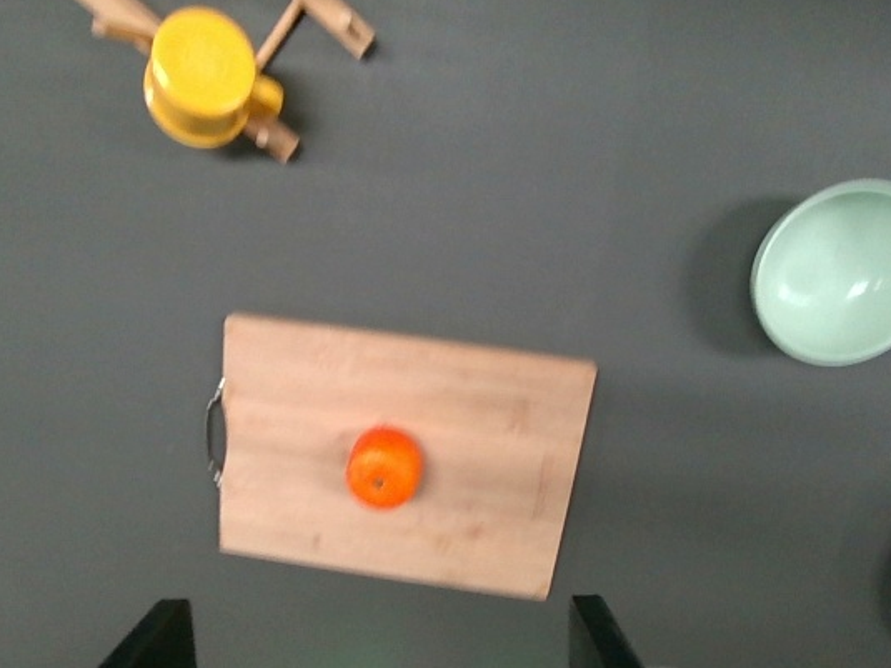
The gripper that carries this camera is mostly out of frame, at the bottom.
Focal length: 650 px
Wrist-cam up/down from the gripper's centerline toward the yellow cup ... up
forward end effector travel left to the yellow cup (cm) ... 28.5
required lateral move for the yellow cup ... left
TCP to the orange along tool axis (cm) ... 37.7
